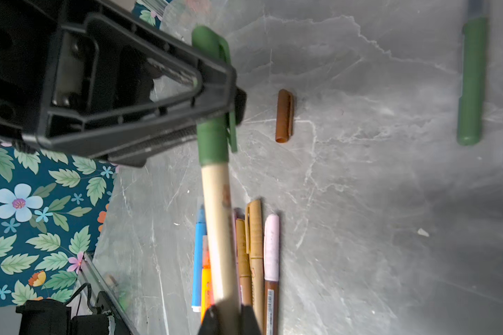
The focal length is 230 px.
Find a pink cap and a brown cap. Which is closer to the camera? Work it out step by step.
Pink cap: at (271, 241), depth ≈ 22.6 cm
Brown cap: at (285, 100), depth ≈ 25.2 cm
Depths: 22.6 < 25.2
Closer to the camera: pink cap
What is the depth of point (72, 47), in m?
0.09
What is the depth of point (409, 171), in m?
0.17
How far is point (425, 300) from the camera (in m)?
0.15
